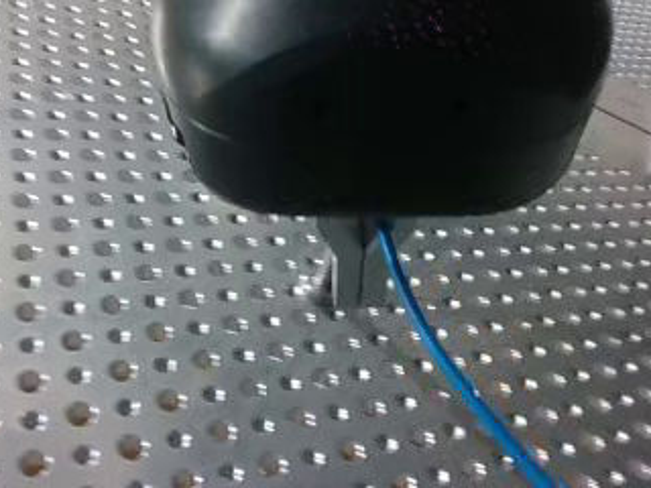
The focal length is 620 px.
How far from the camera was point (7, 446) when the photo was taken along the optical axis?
18.4cm

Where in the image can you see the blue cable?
(452, 375)

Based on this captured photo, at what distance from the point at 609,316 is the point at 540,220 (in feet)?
0.209

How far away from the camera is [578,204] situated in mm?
355

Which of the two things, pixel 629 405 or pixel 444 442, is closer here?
pixel 444 442

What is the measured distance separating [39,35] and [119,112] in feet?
0.241

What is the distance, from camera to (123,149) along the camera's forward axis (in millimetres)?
288

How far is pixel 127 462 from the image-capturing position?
190 millimetres

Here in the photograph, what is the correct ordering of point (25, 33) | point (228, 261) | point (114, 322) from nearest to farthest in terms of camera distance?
point (114, 322), point (228, 261), point (25, 33)

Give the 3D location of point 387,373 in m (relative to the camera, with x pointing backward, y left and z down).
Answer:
(-0.242, -0.024, 0.051)

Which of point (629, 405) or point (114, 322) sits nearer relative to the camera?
point (114, 322)

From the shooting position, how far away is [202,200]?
0.280 meters

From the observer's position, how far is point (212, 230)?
0.267m

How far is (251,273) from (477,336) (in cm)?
10.0

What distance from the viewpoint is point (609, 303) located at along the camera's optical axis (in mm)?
302

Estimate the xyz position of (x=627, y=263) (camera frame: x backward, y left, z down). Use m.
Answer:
(-0.329, -0.159, 0.010)

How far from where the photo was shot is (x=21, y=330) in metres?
0.212

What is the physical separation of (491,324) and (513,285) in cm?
2.9
